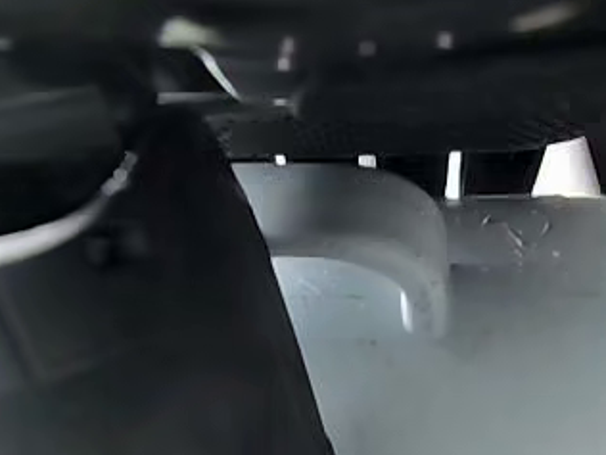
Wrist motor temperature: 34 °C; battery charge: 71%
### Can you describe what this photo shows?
It is a dim, blurry close-up with a dark shape on the left, a dark band across the top, and a grey surface with a curved form and a few small bright white patches.

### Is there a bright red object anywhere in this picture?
No, there is nothing bright red in the picture.

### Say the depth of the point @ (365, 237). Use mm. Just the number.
87

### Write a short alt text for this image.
A blurry close-up of dark shapes around a smooth grey surface with a curved, raised form.

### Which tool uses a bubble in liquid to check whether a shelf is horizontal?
A spirit level

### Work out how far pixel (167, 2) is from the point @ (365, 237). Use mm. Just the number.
46

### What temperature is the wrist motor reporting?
34 °C

